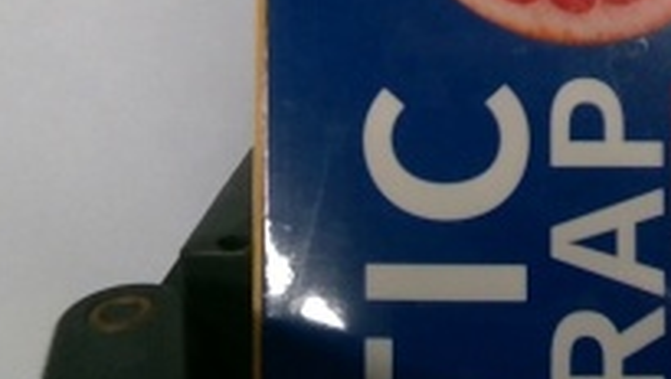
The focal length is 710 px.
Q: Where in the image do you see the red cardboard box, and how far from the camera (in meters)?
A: No red cardboard box in view, so I can't say.
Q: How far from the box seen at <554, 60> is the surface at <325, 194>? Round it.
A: Estimated: 0.02 meters.
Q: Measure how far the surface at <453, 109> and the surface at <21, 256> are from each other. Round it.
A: My estimate is 0.11 meters.
